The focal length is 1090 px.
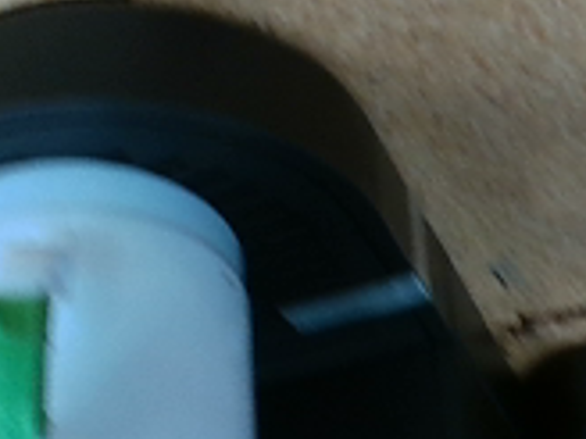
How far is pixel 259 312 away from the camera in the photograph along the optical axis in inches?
9.67

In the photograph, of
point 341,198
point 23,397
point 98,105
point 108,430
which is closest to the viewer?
point 23,397

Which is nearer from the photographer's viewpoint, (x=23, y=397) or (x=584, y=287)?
(x=23, y=397)

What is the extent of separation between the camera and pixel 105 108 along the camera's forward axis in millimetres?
195

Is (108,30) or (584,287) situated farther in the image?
(584,287)

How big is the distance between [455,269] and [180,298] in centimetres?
11.1

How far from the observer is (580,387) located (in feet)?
1.01

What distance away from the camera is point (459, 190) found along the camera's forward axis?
0.26 meters

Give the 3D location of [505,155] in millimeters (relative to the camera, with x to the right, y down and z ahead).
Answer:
(49, -15, 251)

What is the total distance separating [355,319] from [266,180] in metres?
0.05

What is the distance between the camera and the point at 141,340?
17.7 cm

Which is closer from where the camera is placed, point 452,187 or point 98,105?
point 98,105

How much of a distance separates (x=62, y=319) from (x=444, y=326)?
0.11m

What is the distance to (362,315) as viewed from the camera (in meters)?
0.25

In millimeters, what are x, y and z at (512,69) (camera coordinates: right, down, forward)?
(46, -31, 231)

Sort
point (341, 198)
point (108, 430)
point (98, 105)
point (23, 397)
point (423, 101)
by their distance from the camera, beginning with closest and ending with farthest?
point (23, 397) < point (108, 430) < point (98, 105) < point (341, 198) < point (423, 101)

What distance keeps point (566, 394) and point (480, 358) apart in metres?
0.04

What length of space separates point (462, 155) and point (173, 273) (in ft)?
0.28

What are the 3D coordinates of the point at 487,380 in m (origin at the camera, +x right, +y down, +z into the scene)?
(0.051, 0.042, 0.283)

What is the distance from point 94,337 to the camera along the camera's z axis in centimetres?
17.4

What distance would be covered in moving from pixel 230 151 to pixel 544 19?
7.0cm

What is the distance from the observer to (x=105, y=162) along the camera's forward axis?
205 millimetres

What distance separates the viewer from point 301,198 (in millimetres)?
214
